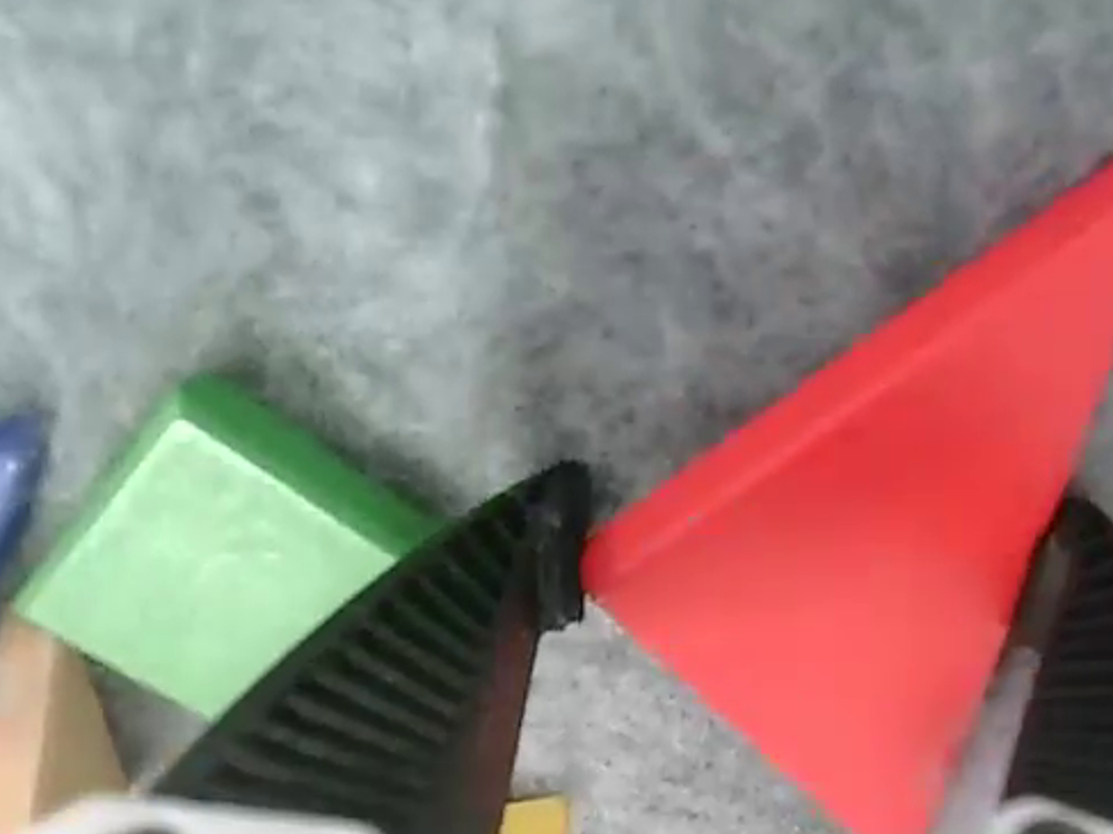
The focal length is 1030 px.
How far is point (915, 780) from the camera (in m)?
0.128
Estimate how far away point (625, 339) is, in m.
0.108
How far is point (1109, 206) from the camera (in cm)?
9.5
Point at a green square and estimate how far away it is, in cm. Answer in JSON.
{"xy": [204, 563], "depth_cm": 11.1}
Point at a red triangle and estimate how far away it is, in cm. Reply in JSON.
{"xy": [906, 471], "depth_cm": 10.4}
